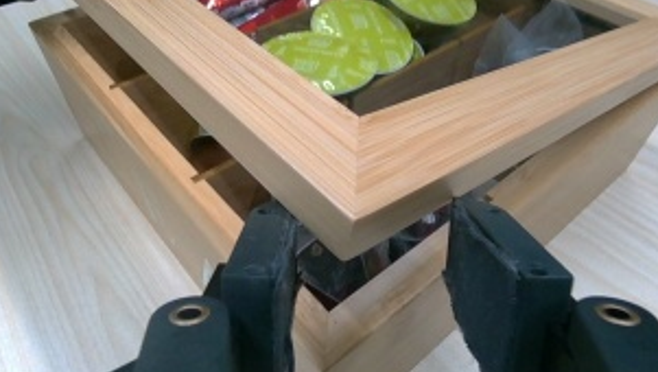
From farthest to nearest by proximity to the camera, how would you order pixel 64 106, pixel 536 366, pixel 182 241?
1. pixel 64 106
2. pixel 182 241
3. pixel 536 366

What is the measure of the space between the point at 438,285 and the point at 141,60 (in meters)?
0.111

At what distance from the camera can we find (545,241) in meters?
0.226

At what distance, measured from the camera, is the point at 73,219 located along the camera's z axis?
0.807 feet

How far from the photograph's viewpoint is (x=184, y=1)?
16.2 centimetres

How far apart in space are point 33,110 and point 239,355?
0.303 m

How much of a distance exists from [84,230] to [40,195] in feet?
0.130

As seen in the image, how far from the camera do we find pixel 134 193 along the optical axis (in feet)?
0.771

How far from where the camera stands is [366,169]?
91 mm

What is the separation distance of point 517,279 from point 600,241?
0.202 metres

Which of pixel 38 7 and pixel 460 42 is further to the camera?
pixel 38 7

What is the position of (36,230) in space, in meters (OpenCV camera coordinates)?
(-0.149, 0.023, 0.241)

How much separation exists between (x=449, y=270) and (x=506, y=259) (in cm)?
2.5

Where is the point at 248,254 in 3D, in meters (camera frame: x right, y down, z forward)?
(-0.013, 0.011, 0.076)

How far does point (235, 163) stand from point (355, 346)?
8.1cm

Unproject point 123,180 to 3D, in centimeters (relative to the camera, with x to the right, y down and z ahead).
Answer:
(-10.6, -0.3, 24.5)

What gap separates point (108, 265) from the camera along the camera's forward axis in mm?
227

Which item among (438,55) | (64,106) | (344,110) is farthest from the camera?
(64,106)

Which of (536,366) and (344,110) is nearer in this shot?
(536,366)

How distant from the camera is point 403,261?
137mm

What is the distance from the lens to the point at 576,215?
244mm

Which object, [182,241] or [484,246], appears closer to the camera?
[484,246]

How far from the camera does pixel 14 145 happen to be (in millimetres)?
284
